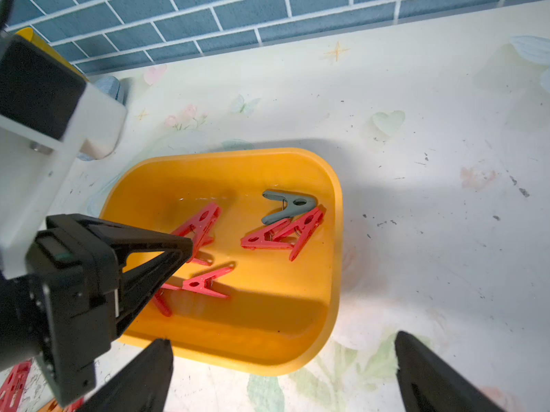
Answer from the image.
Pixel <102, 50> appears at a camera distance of 50.1 cm.
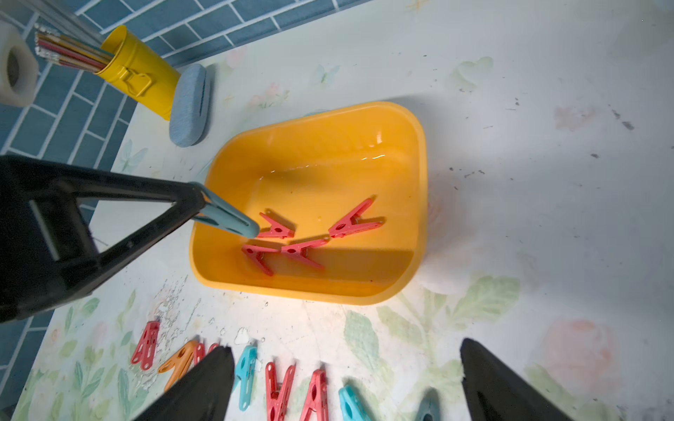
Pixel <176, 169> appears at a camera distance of 43.2 cm.
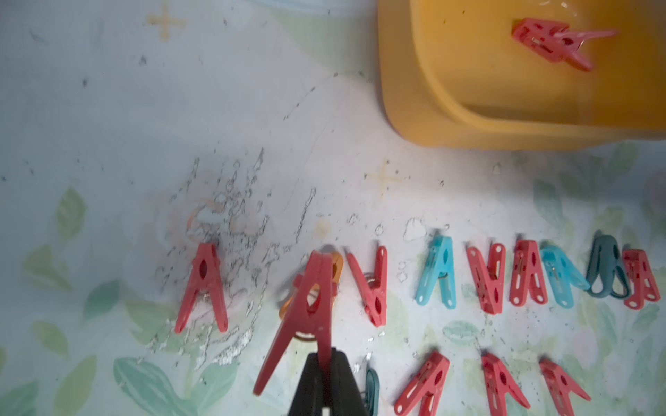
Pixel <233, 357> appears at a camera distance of 16.3 cm.
